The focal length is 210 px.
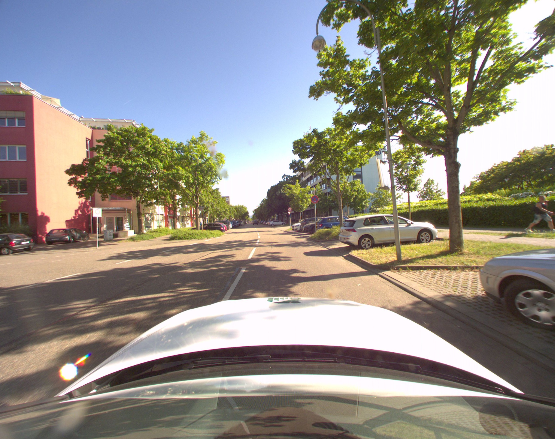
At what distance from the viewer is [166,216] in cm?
3760

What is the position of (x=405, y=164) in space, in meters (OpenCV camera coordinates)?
(8.37, -3.60, 13.97)

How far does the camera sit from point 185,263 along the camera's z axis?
7796 millimetres

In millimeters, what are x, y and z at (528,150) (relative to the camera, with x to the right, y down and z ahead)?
(26967, -7271, 22636)

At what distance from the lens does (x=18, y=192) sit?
21.4m

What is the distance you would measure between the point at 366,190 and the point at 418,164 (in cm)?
3428

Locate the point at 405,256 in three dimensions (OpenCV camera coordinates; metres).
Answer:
(3.90, 1.20, 6.52)

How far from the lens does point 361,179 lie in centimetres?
4821

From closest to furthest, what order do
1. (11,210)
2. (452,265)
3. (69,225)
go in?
(452,265), (11,210), (69,225)

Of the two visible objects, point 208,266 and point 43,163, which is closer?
point 208,266

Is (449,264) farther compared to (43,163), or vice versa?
(43,163)

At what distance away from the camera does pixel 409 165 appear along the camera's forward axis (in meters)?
14.0

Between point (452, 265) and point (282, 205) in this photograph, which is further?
point (282, 205)

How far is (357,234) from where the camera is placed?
8.92 metres

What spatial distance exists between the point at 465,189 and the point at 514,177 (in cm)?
2080

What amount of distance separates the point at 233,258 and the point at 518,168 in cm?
3015

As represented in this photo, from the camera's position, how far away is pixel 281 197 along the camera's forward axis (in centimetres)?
5572

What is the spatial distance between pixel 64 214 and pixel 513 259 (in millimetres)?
35675

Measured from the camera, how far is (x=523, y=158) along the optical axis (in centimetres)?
2159

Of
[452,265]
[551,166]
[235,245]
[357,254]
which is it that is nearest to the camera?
[452,265]

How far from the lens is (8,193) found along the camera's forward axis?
21061 millimetres

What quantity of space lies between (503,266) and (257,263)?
5928 mm

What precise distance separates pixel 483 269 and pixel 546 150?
94.8 feet
